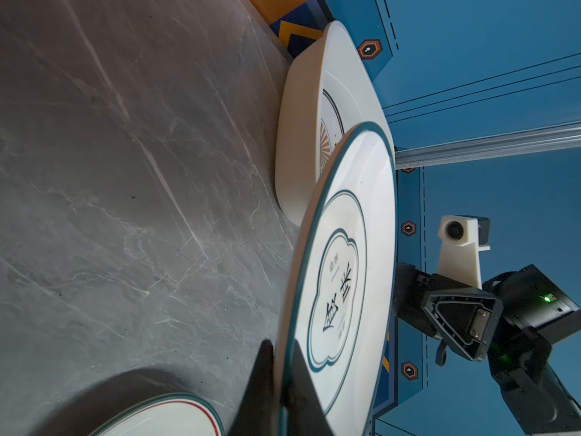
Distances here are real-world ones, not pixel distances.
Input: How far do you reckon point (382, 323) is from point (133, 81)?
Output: Approx. 30.1 centimeters
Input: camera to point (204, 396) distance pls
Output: Approx. 26.9 centimeters
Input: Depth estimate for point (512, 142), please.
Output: Approx. 67.1 centimeters
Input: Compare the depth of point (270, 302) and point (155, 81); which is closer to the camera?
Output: Point (155, 81)
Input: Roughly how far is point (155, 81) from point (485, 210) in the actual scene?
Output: Approx. 83.1 centimeters
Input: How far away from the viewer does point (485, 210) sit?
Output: Approx. 70.5 centimeters
